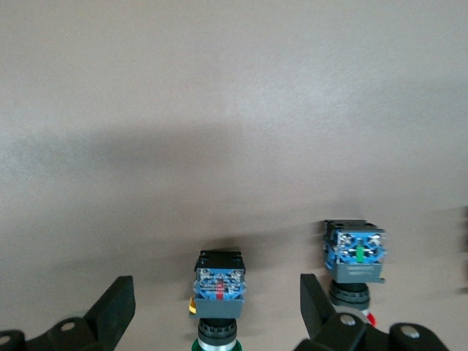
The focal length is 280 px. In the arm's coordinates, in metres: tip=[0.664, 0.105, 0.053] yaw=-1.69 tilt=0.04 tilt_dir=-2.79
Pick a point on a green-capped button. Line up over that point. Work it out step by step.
Green-capped button: pixel (218, 281)
Where the gripper would land: (219, 242)
Error right in the image ≈ -0.001 m
Error up in the image ≈ -0.017 m
Image right, in the arm's axes = (cos(yaw), sin(yaw)) = (cos(-1.69), sin(-1.69)) = (-0.119, -0.993)
Image up, in the arm's axes = (-sin(yaw), cos(yaw)) = (0.993, -0.119)
Move = error right × image right + error up × image up = -0.001 × (-0.119, -0.993) + (-0.017) × (0.993, -0.119) = (-0.017, 0.003) m
Target = tip + move = (0.664, 0.105) + (-0.017, 0.003) = (0.647, 0.108) m
Length of the move = √((-0.017)² + 0.003²) = 0.017 m
Lined up before the move (within 0.02 m)? 0.017 < 0.02, so yes
